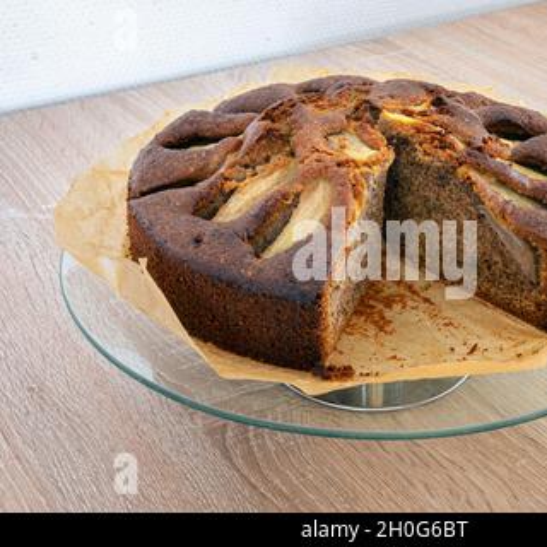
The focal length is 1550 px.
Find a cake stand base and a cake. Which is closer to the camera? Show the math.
Cake stand base: pixel (387, 395), depth ≈ 76.0 cm
Cake: pixel (364, 171), depth ≈ 86.9 cm
Comparison: 76.0 < 86.9
Closer: cake stand base
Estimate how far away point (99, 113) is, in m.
1.081
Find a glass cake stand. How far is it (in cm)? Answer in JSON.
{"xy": [404, 402], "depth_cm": 75.3}
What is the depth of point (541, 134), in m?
0.916
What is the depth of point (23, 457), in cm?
76.2
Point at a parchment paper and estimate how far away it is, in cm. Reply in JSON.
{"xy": [383, 310], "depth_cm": 85.0}
